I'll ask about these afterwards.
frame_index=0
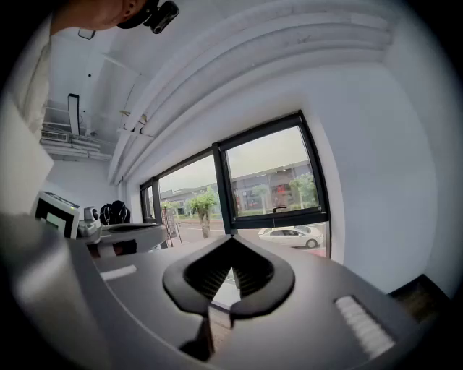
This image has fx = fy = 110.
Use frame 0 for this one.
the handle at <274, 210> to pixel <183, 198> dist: 51 inches
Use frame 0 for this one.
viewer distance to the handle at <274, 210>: 36 inches
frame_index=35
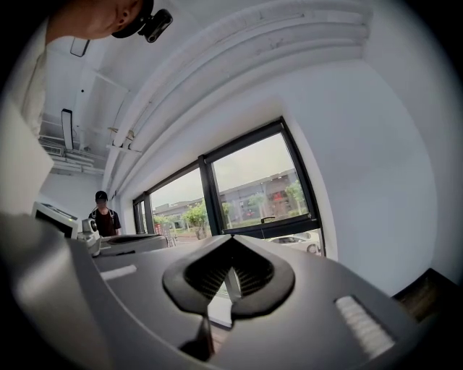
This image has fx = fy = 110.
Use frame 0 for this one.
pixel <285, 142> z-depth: 35 inches
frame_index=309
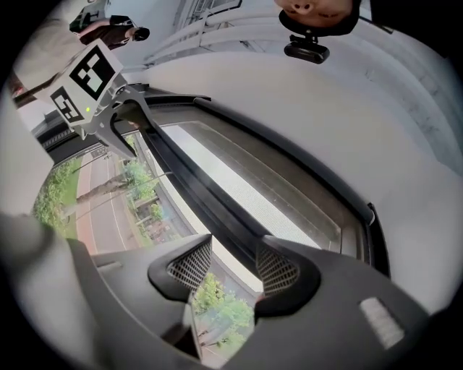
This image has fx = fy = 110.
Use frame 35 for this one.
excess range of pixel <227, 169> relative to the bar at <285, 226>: 14 inches
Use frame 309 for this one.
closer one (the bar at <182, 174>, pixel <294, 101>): the bar at <182, 174>
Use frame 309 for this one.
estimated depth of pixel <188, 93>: 26 inches
